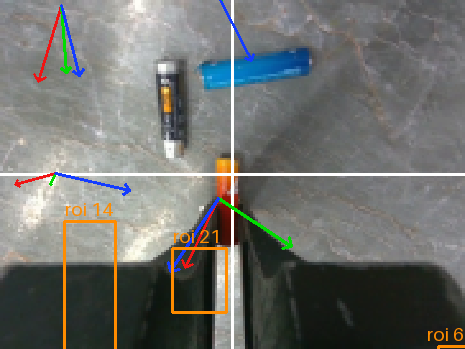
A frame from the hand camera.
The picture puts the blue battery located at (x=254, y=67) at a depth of 10.9 cm.
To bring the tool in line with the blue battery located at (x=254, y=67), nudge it right.
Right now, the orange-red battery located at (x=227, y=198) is 1.5 cm from the gripper tips.
